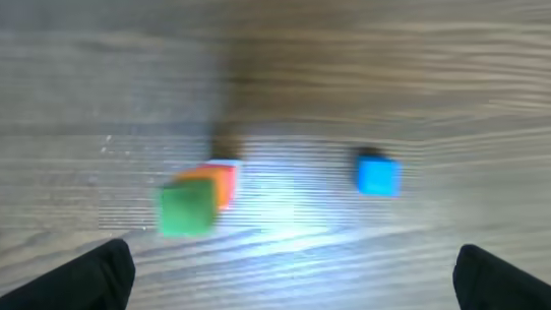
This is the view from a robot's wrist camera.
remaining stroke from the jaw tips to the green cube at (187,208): 53 millimetres
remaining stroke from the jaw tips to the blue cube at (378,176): 132 millimetres
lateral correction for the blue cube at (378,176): right
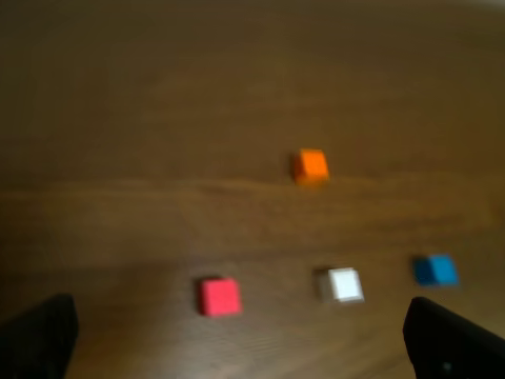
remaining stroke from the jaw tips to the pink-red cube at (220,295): 138 millimetres
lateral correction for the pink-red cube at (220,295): left
